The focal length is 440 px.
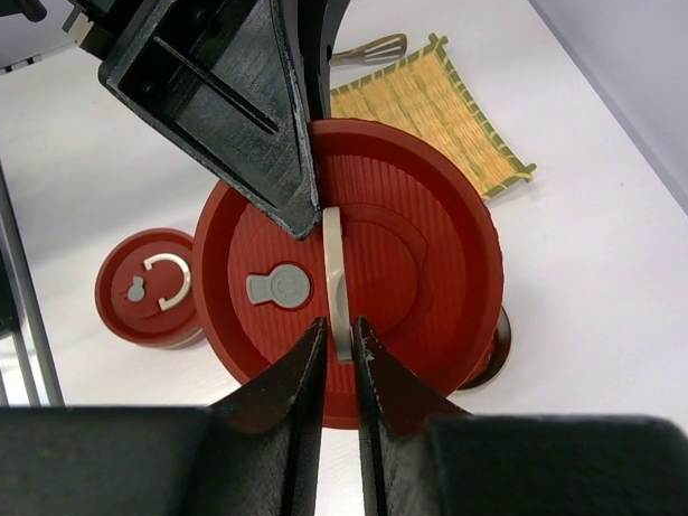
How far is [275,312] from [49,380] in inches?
16.36

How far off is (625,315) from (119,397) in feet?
1.76

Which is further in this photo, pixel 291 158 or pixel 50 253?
pixel 50 253

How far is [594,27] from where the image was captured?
1.697 ft

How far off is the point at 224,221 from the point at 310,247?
0.113 ft

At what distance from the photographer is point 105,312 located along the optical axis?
1.345 ft

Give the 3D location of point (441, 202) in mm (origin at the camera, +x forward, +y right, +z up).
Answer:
(160, 35, 20)

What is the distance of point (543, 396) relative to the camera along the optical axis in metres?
0.43

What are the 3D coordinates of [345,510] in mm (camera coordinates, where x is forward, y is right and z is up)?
(410, 1, -241)

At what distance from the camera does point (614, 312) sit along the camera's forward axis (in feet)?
1.50

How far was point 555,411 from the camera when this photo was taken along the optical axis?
1.410 ft

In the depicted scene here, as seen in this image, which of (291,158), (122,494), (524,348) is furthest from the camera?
(524,348)

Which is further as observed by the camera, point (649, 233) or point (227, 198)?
point (649, 233)

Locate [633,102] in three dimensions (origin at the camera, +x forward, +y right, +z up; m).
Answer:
(0.511, 0.342, 0.184)

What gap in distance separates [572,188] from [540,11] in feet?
0.85

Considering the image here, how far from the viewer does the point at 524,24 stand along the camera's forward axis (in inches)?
22.43

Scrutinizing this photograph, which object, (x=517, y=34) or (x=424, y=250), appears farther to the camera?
(x=517, y=34)

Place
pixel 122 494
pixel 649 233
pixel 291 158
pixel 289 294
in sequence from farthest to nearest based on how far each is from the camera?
pixel 649 233, pixel 289 294, pixel 291 158, pixel 122 494

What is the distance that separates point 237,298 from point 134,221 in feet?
1.29

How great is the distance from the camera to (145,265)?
42.4 centimetres

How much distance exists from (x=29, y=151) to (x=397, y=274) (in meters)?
0.57

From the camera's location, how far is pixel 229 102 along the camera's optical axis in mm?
150

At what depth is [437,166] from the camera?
0.15 meters
